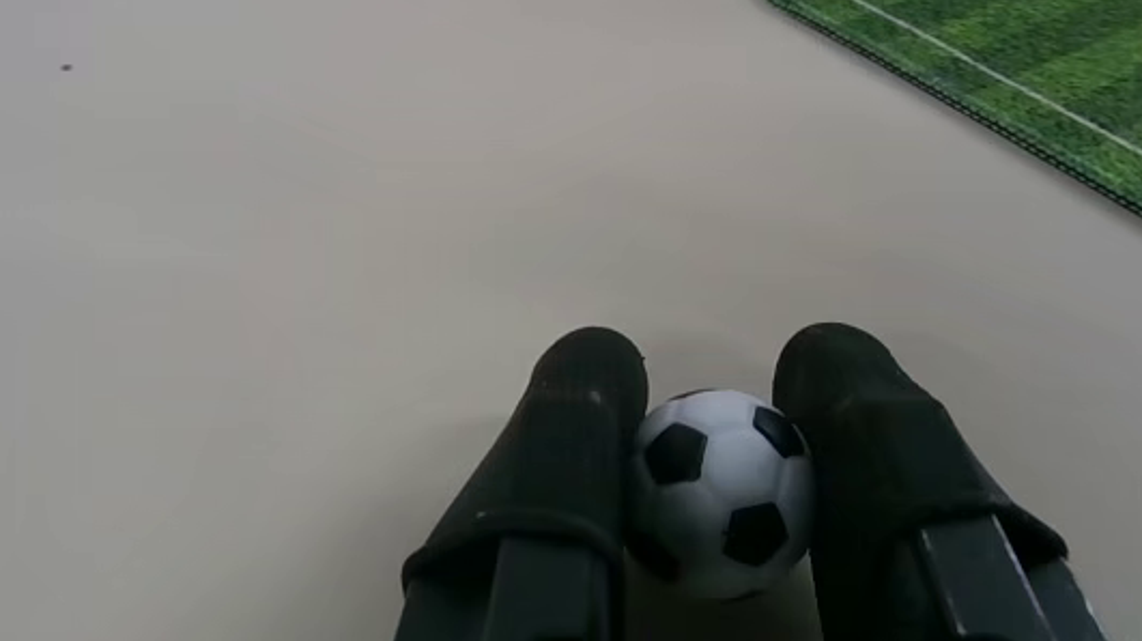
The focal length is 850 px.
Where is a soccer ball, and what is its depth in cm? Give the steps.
Pixel: (715, 489)
Endpoints: (721, 392), (721, 599)
Apparent size = 599 - 392 = 207 px
Actual size: about 2.0 cm
Distance from the camera = focal length * actual size / apparent size = 850 * 2.0 / 207 = 8.2 cm
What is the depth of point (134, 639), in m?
0.090
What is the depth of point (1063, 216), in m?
0.146
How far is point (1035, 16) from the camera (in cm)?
20.1
